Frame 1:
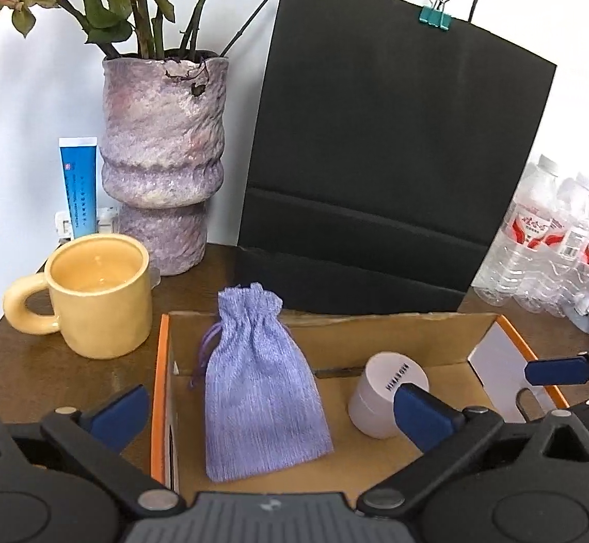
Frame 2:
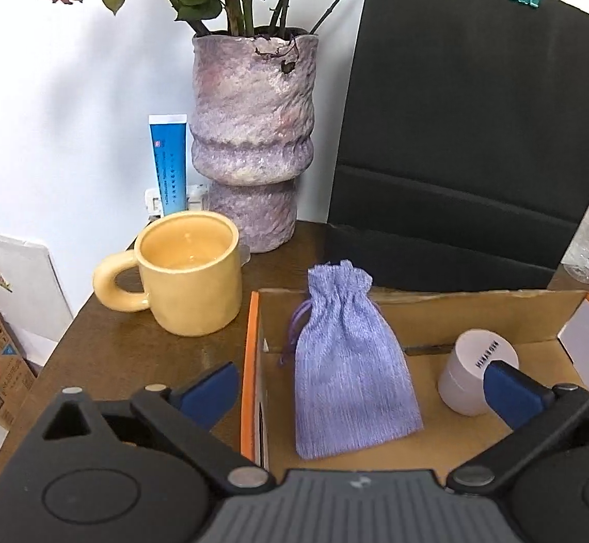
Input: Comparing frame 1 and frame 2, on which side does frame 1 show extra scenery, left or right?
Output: right
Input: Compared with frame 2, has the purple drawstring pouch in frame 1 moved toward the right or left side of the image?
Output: left
